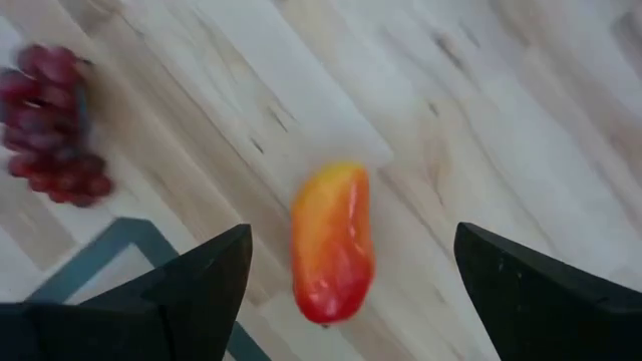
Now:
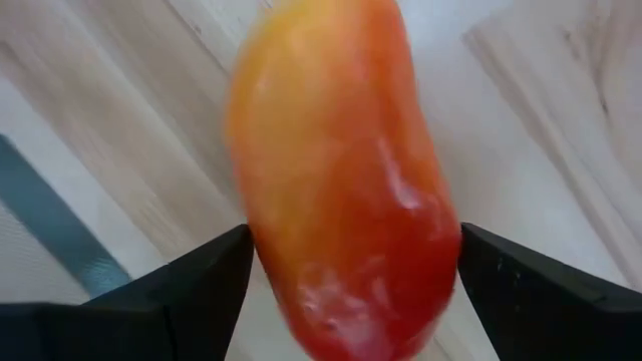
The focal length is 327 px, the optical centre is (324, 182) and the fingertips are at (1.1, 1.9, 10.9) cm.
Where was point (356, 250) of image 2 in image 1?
[335, 266]
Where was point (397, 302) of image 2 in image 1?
[347, 295]
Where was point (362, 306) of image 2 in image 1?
[334, 295]
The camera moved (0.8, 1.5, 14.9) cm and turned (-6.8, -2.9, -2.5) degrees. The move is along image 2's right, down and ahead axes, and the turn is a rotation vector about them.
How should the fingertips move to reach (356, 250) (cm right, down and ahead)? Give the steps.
Match in image 1: (335, 266)
Lens distortion: small, but the shift is too small to rely on once the turn is undone
Depth ≈ 8.7 cm
Right of the camera = (x - centre x) × depth / focal length = (356 - 324) × 8.7 / 327 = 0.9 cm
Down from the camera = (y - centre y) × depth / focal length = (250 - 182) × 8.7 / 327 = 1.8 cm
From the fingertips = (right, down, depth) - fingertips = (0.9, 1.8, 8.7) - (1.1, 1.9, 10.9) = (-0.2, -0.1, -2.2) cm
Would the fingertips close on that exact spot? yes
